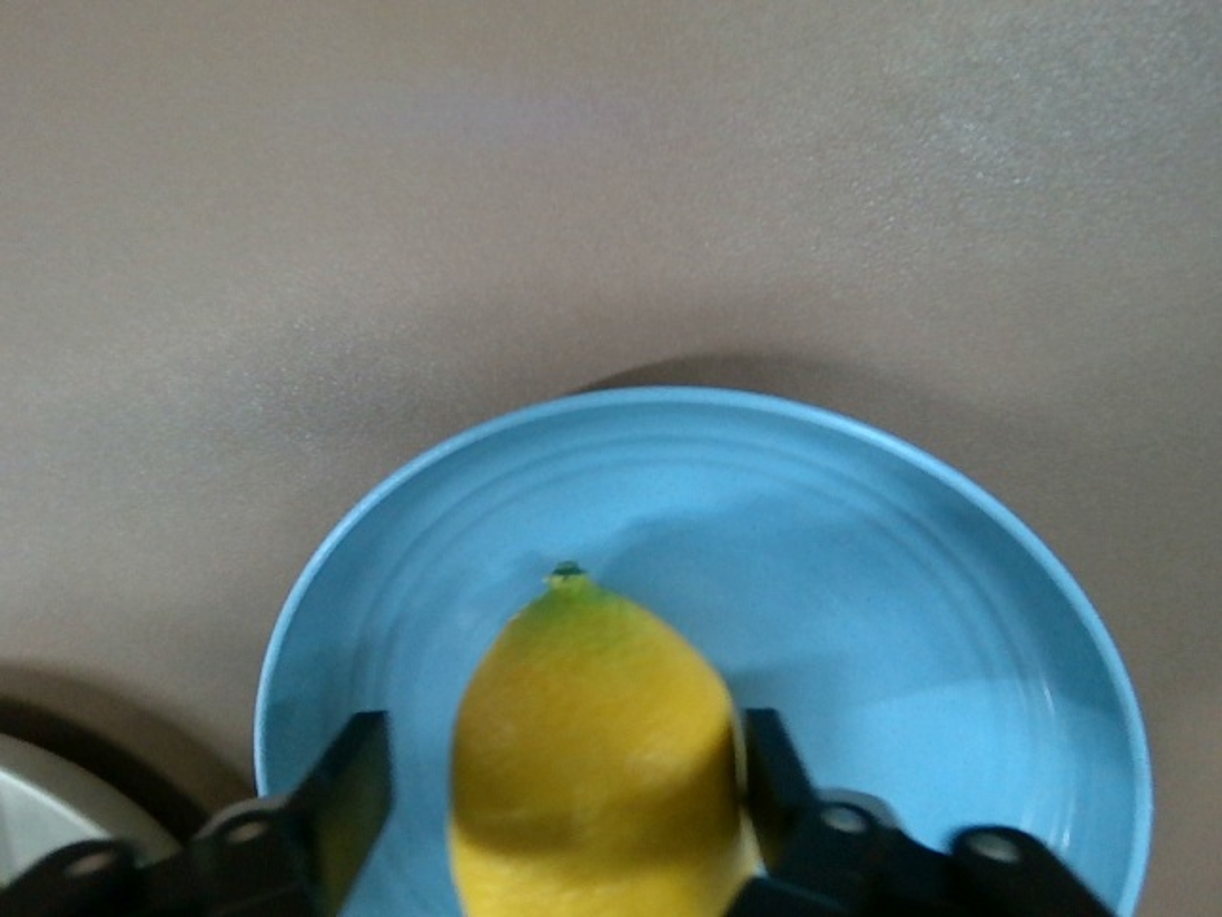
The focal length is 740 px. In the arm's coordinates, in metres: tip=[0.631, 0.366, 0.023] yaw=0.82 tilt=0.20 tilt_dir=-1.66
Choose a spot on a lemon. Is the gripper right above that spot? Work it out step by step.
Lemon: pixel (596, 736)
Where the gripper would land: (567, 730)
Error right in the picture ≈ 0.010 m
Error up in the picture ≈ 0.012 m
Picture right, in the arm's axes = (cos(yaw), sin(yaw)) = (cos(0.82), sin(0.82)) = (0.682, 0.731)
Picture up, in the arm's axes = (-sin(yaw), cos(yaw)) = (-0.731, 0.682)
Move = error right × picture right + error up × picture up = 0.010 × (0.682, 0.731) + 0.012 × (-0.731, 0.682) = (-0.002, 0.015) m
Target = tip + move = (0.631, 0.366) + (-0.002, 0.015) = (0.629, 0.381) m
Length of the move = √((-0.002)² + 0.015²) = 0.015 m
Lined up (within 0.02 m)? 0.015 < 0.02, so yes
